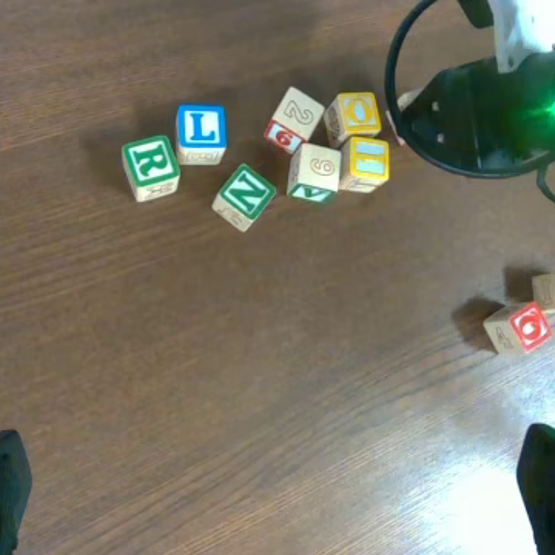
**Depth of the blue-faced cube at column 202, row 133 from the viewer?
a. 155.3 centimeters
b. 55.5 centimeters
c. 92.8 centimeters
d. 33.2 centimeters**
d

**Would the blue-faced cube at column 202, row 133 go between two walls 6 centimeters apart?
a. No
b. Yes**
b

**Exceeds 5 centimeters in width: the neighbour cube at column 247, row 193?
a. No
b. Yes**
a

